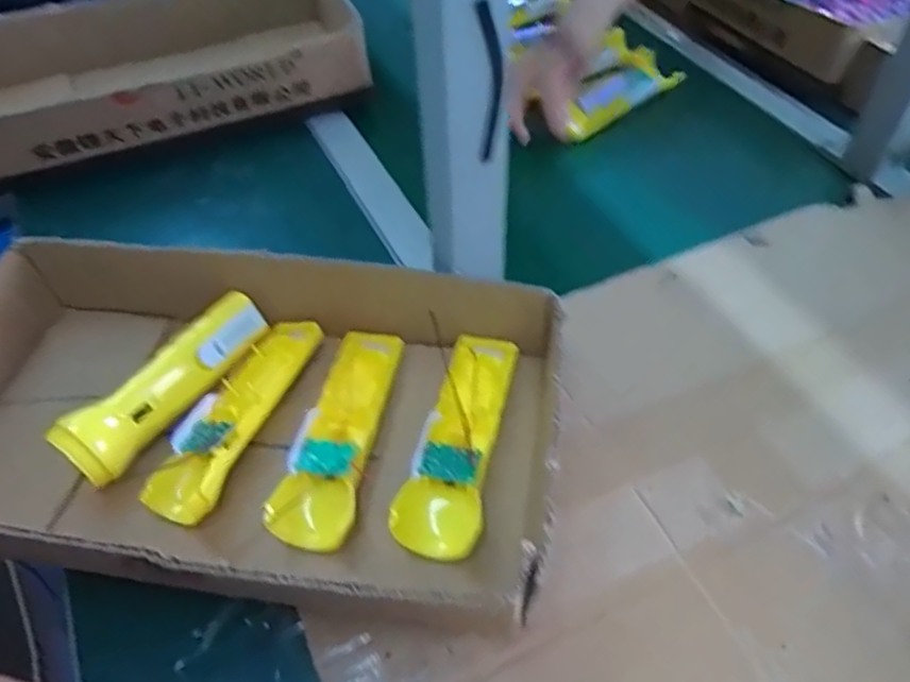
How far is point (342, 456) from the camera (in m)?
0.449
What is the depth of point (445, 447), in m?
0.434
